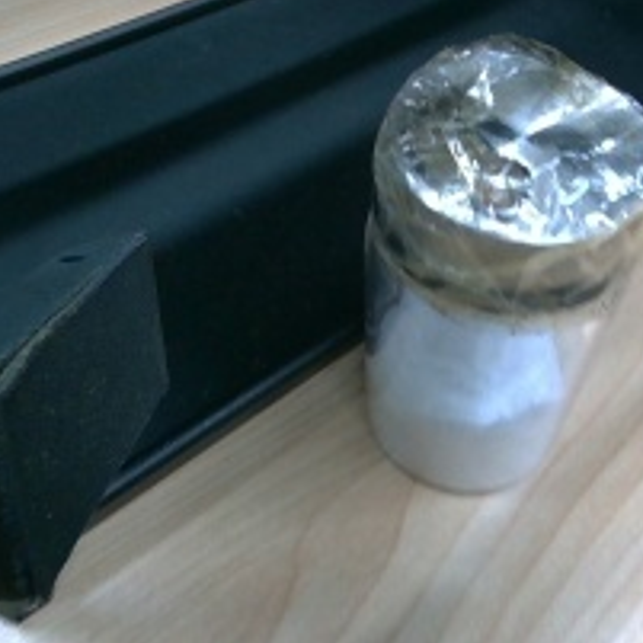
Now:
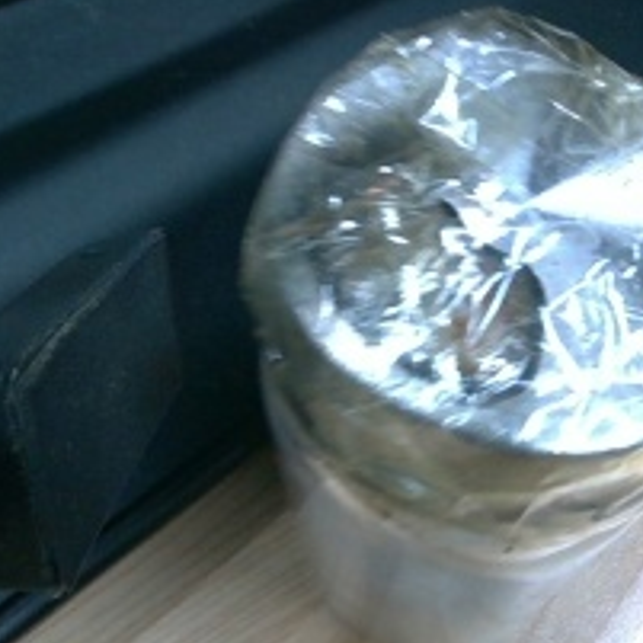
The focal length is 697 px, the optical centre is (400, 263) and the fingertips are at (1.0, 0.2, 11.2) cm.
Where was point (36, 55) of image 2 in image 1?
[163, 78]
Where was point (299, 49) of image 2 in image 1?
[366, 73]
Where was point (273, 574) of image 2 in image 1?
[351, 439]
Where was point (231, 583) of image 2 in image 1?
[320, 444]
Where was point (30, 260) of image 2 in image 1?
[159, 228]
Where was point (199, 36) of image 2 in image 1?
[283, 61]
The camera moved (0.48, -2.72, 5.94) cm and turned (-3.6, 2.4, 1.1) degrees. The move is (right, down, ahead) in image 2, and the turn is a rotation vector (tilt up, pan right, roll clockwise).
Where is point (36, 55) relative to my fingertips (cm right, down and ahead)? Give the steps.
In image 1: (163, 78)
Lens distortion: small
Corrected for the turn = (163, 78) rotated by (3.6, -2.4, -1.1) degrees = (121, 32)
Disparity in x = 121 - 36 = 85 px
Pixels from centre = 121 - 400 = -279 px
Depth = (focal length * move right - pixels from centre * move ahead) / disparity = (697 * 0.48 - (-279) * 5.94) / 85 = (334.56 - (-1657.26)) / 85 = 1991.82 / 85 = 23.4 cm
Right of the camera ~ -12.3 cm
Down from the camera ~ -7.1 cm
Offset = (right, down, depth) - fingertips = (-12.3, -7.1, 23.4) - (1.0, 0.2, 11.2) = (-13.3, -7.3, 12.2) cm
Between the fingers? no
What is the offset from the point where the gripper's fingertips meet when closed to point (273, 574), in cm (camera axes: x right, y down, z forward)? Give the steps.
In image 1: (351, 439)
Lens distortion: small
Corrected for the turn = (351, 439) rotated by (3.6, -2.4, -1.1) degrees = (325, 395)
Disparity in y = 395 - 574 = -179 px
Pixels from centre = 395 - 263 = 132 px
Depth = (focal length * move down - pixels from centre * move ahead) / disparity = (697 * (-2.72) - 132 * 5.94) / (-179) = (-1895.84 - 784.08) / (-179) = -2679.92 / (-179) = 15.0 cm
Right of the camera = (x - centre x) * depth / focal length = (273 - 400) * 15.0 / 697 = -2.7 cm
Down from the camera = (y - centre y) * depth / focal length = (574 - 263) * 15.0 / 697 = 6.7 cm
Offset = (right, down, depth) - fingertips = (-2.7, 6.7, 15.0) - (1.0, 0.2, 11.2) = (-3.7, 6.5, 3.8) cm
Between the fingers? no
